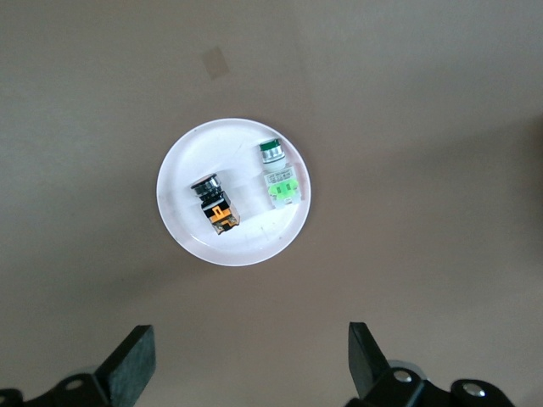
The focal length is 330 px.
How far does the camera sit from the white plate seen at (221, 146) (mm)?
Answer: 394 millimetres
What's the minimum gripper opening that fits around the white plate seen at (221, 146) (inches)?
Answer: 7.3 inches
